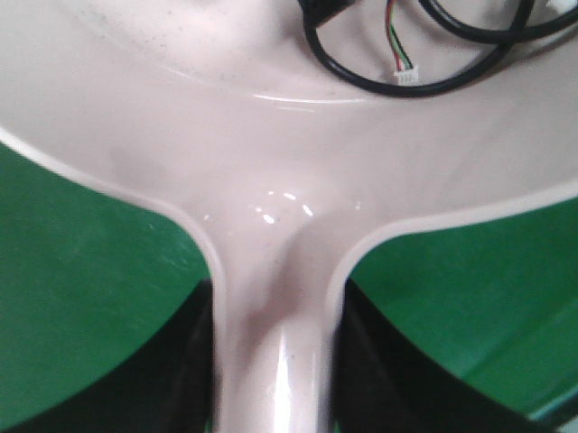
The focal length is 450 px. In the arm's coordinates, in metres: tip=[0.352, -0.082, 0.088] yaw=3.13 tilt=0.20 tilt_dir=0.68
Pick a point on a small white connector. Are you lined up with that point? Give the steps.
Small white connector: pixel (408, 77)
Going straight down, the gripper lands at: (278, 307)
Error right in the picture ~ 0.033 m
Error up in the picture ~ 0.048 m
Picture right, in the arm's axes = (cos(yaw), sin(yaw)) = (cos(3.13), sin(3.13)) = (-1.000, 0.012)
Picture up, in the arm's axes = (-sin(yaw), cos(yaw)) = (-0.012, -1.000)
Move = error right * picture right + error up * picture up = 0.033 * (-1.000, 0.012) + 0.048 * (-0.012, -1.000) = (-0.034, -0.048) m
New position = tip + move = (0.352, -0.082) + (-0.034, -0.048) = (0.318, -0.130) m
Distance to move = sqrt((-0.034)**2 + (-0.048)**2) = 0.059 m
Lined up (within 0.02 m)? 0.059 >= 0.02, so no
